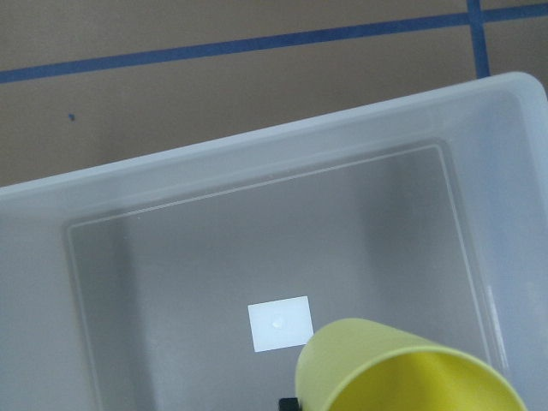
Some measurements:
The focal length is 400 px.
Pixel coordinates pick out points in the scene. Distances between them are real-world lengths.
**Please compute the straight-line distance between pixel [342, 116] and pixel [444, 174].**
Looks like 0.134 m.

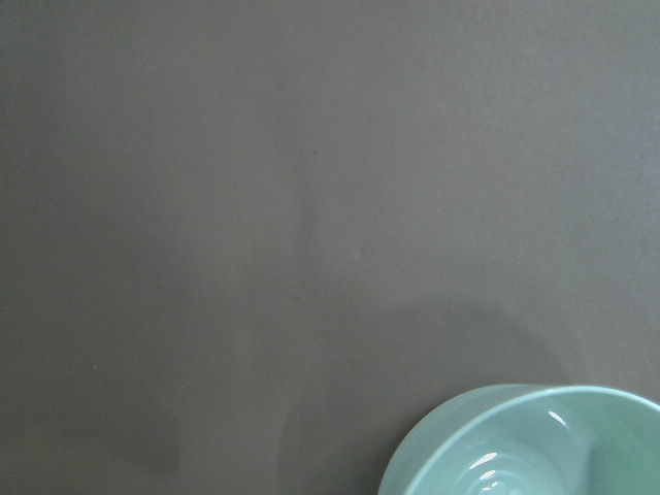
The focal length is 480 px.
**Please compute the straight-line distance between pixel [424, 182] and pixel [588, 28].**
Looks like 0.096 m.

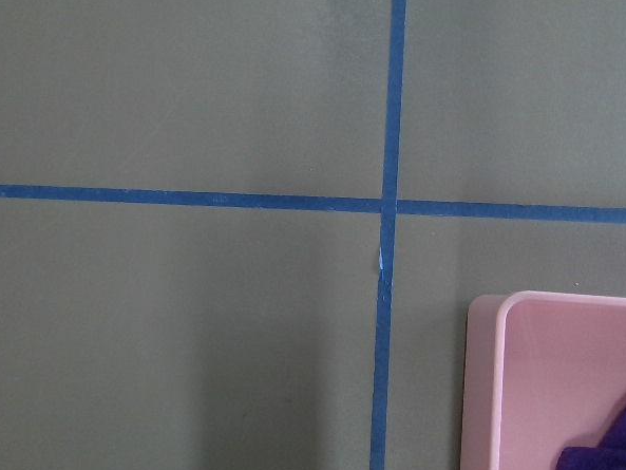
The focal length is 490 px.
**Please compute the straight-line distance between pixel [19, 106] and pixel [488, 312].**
Looks like 0.364 m.

